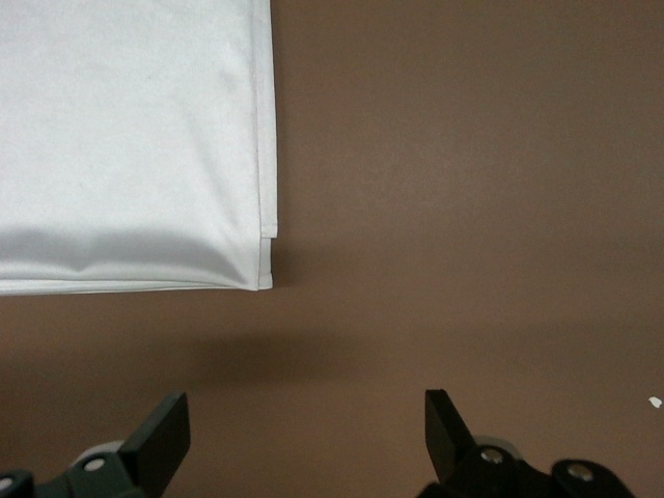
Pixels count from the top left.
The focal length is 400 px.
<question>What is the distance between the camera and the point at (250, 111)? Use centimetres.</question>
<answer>29.1</answer>
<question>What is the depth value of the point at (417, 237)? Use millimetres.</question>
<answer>306</answer>
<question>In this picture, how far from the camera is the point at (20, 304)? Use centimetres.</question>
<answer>30.5</answer>
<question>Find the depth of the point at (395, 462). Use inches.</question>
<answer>12.6</answer>
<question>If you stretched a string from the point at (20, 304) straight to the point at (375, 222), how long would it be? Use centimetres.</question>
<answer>27.9</answer>
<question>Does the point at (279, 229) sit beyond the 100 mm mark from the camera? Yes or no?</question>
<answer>yes</answer>
